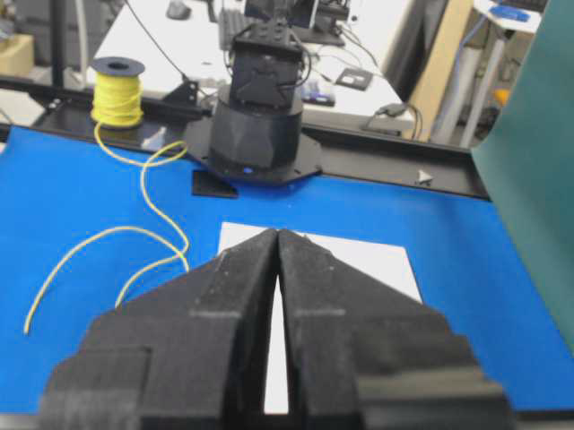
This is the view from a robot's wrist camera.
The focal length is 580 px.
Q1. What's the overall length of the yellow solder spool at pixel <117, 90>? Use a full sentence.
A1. Tip to tip, the yellow solder spool at pixel <117, 90> measures about 11.2 cm.

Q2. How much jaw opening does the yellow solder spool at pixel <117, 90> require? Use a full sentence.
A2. The yellow solder spool at pixel <117, 90> is approximately 6.9 cm in width.

